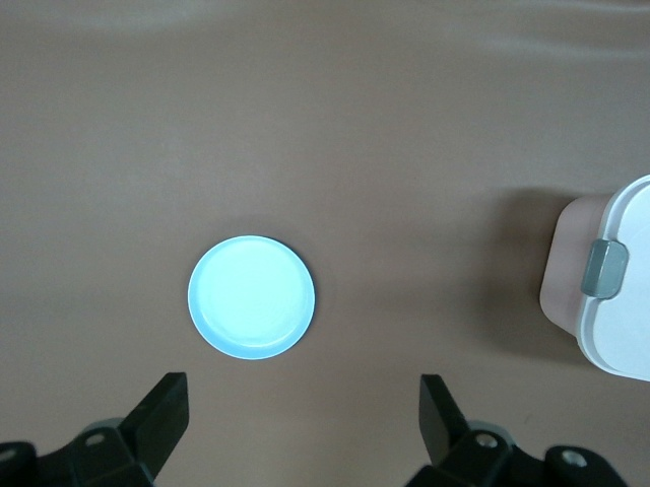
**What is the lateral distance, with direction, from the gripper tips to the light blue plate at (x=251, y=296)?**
Around 10.6 centimeters to the left.

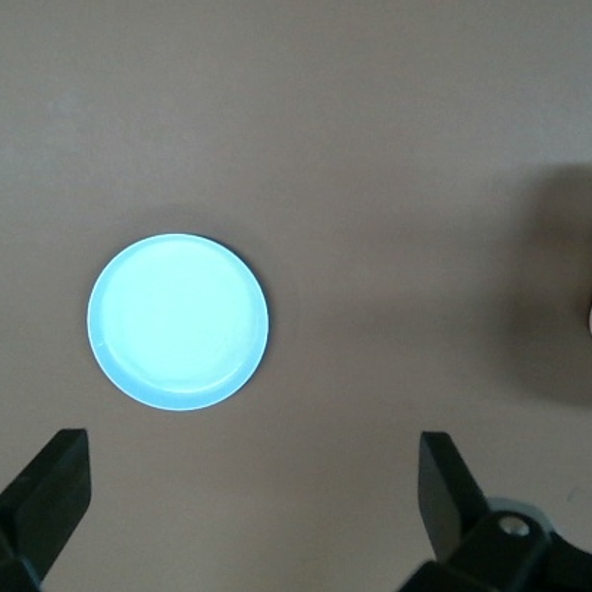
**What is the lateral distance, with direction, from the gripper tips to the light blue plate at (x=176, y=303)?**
Around 10.8 centimeters to the left.

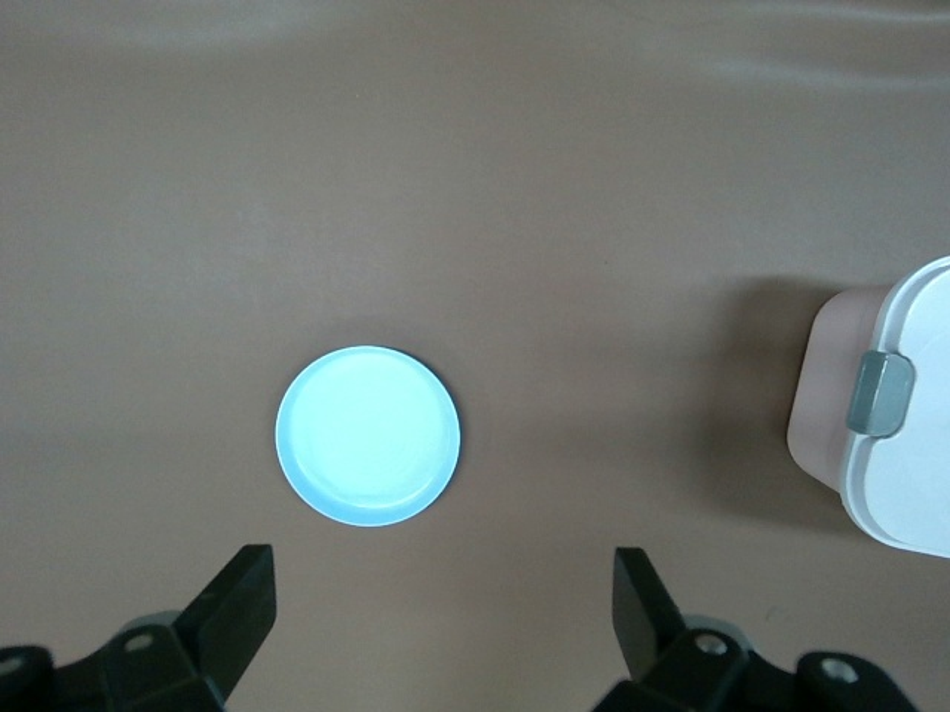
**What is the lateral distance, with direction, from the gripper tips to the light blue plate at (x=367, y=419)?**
Around 10.6 centimeters to the left.

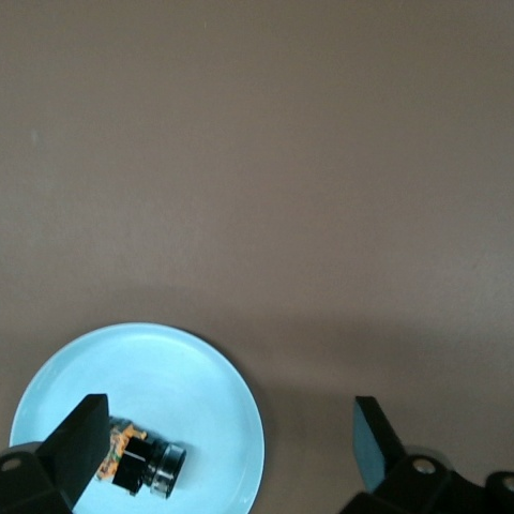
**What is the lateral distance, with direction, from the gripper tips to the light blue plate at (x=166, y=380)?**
Around 6.1 centimeters to the left.

